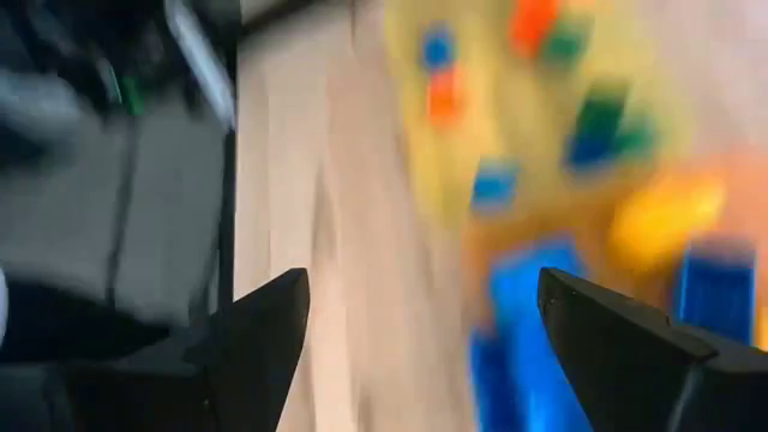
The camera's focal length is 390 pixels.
If the jaws kept going straight ahead, would they pass within 5.1 cm of the small blue block at (438, 37)?
=> No
How far forward is the small blue block at (438, 37), measured from the fingertips along where the gripper points?
=> ~38.5 cm
